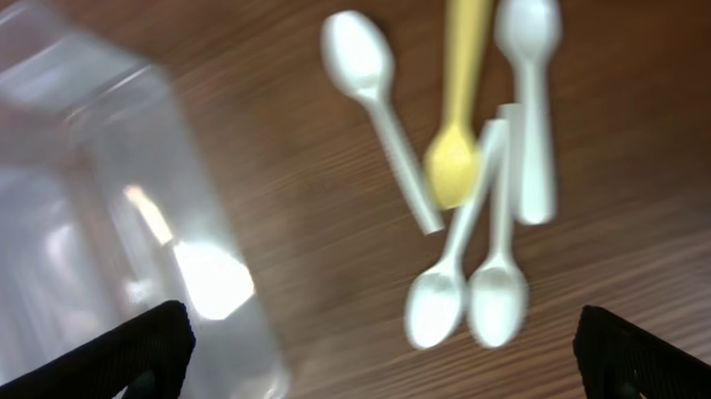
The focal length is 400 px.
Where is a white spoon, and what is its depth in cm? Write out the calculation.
Position in the image: (354, 48)
Endpoints: (338, 14), (434, 231)
Size in pixels = sqrt((434 - 338)^2 + (231 - 14)^2) = 237 px
Actual size: about 16.8 cm
Distance from the camera = focal length * actual size / size in pixels = 400 * 16.8 / 237 = 28.4 cm
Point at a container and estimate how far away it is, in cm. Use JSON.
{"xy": [114, 244], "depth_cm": 33.4}
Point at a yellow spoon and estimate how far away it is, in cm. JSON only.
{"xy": [452, 153], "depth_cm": 27.5}
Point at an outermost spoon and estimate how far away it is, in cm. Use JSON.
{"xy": [439, 290], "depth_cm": 28.1}
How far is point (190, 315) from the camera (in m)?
0.321
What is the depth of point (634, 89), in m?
0.259
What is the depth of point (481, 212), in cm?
27.8
